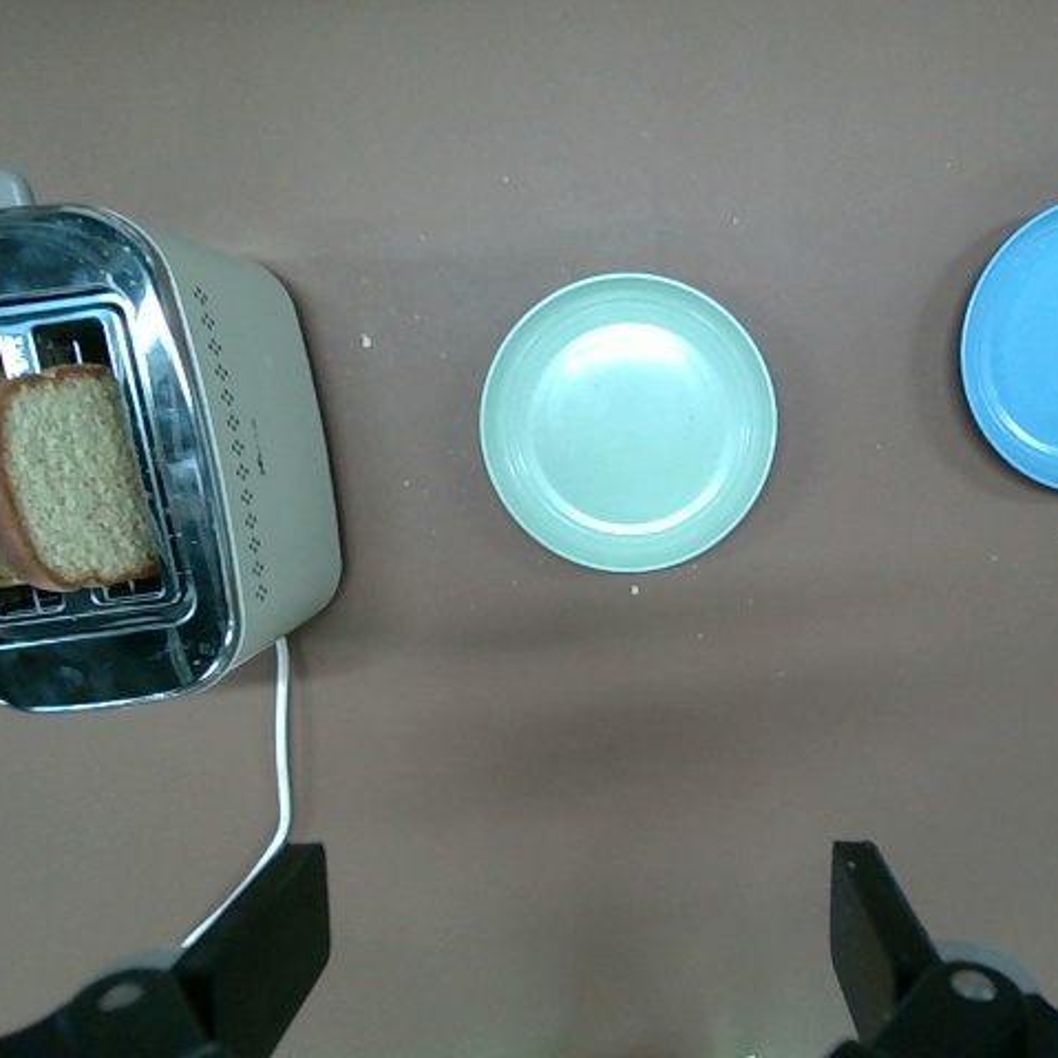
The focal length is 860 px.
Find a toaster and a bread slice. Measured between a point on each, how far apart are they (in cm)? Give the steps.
Toaster: at (34, 286), depth ≈ 40.3 cm
Bread slice: at (58, 478), depth ≈ 39.4 cm
Gap in the image plane ≈ 9.4 cm
Depth gap = 40.3 - 39.4 = 0.9 cm
Straight-line distance = √(gap in the image plane² + depth gap²) = √(9.4² + 0.9²) = 9.4 cm
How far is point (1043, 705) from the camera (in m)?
0.632
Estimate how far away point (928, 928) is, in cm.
66.2
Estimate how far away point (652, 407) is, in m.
0.590
